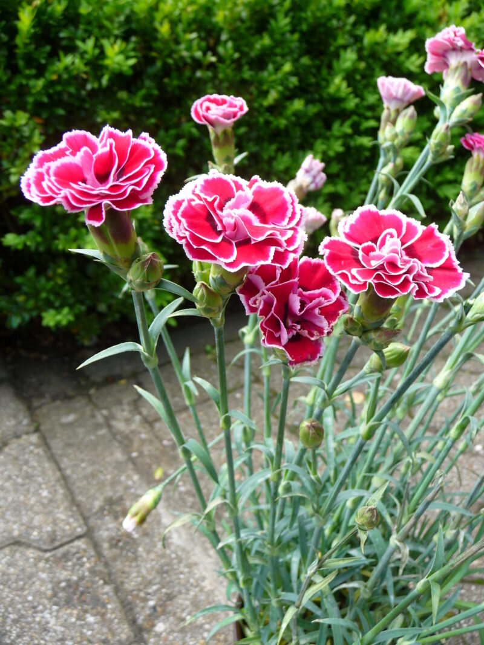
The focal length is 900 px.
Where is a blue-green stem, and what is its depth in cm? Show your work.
Position in the image: (230, 466)
Opposite edges: (214, 321), (253, 624)
Span in pixels = sqrt((253 - 214)**2 + (624 - 321)**2) = 305 px
True span ~ 13.1 cm
Depth = focal length * true span / span in pixels = 900 * 13.1 / 305 = 38.7 cm
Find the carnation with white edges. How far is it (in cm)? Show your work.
Position in the image: (393, 257)
Opposite edges: (323, 240), (467, 275)
Span in pixels = sqrt((467 - 323)**2 + (275 - 240)**2) = 148 px
True span ~ 4.7 cm
Depth = focal length * true span / span in pixels = 900 * 4.7 / 148 = 28.6 cm
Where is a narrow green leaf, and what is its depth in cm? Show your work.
Position in the image: (113, 352)
Opposite edges: (77, 368), (138, 344)
Span in pixels = sqrt((138 - 77)**2 + (368 - 344)**2) = 66 px
True span ~ 2.4 cm
Depth = focal length * true span / span in pixels = 900 * 2.4 / 66 = 32.7 cm
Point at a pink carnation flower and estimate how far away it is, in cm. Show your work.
Position in the image: (95, 173)
Opposite edges: (20, 183), (165, 164)
Span in pixels = sqrt((165 - 20)**2 + (183 - 164)**2) = 146 px
True span ~ 4.5 cm
Depth = focal length * true span / span in pixels = 900 * 4.5 / 146 = 27.7 cm
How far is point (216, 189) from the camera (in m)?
0.28
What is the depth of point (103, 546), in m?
0.57
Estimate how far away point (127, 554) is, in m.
0.57
